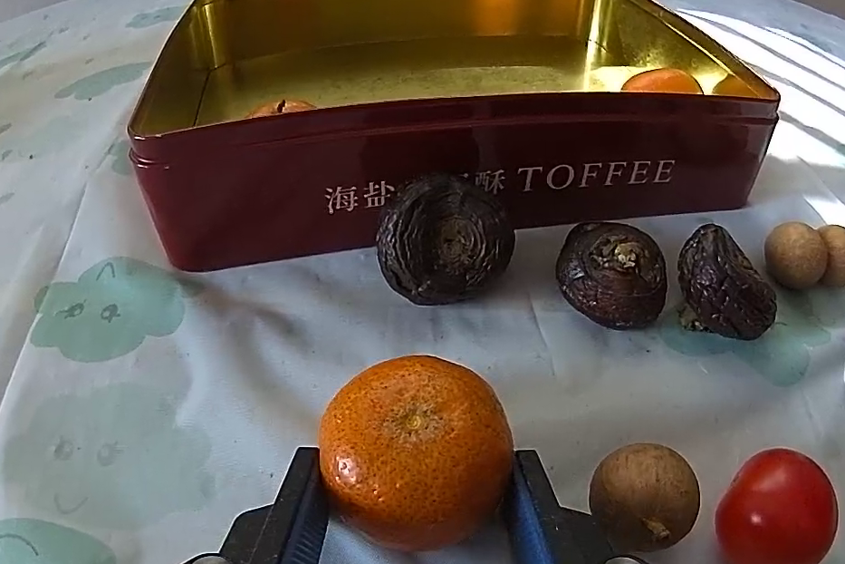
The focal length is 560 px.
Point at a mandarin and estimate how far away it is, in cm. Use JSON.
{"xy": [418, 434], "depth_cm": 10.3}
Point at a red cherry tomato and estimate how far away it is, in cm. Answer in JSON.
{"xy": [775, 517], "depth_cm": 9.4}
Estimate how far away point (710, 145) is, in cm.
17.3
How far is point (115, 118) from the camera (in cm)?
25.2
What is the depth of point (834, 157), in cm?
23.8
